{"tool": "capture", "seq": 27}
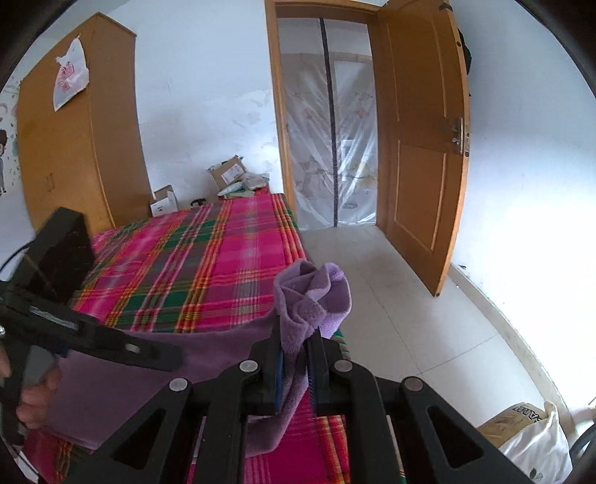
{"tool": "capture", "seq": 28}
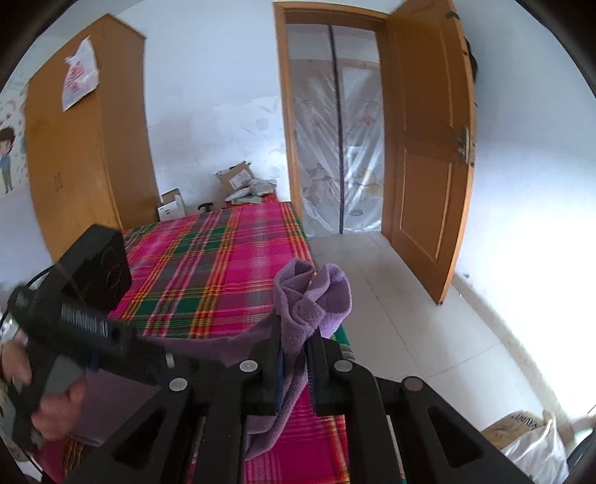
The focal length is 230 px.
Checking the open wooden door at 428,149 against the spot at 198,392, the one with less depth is the spot at 198,392.
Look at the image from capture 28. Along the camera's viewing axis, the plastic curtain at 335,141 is 165.7 cm out.
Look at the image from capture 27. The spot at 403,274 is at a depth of 140.8 cm.
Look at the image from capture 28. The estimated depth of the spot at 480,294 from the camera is 104.4 cm.
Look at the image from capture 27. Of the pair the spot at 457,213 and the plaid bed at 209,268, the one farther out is the spot at 457,213.
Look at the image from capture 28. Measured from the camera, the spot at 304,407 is 16.9 cm away.
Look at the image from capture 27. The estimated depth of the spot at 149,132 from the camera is 114.7 cm.
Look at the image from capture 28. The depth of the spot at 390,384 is 7.0 cm.
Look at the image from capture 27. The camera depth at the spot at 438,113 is 81.6 cm.
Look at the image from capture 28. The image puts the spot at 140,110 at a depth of 100.7 cm.
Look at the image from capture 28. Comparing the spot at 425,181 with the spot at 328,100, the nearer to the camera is the spot at 425,181.
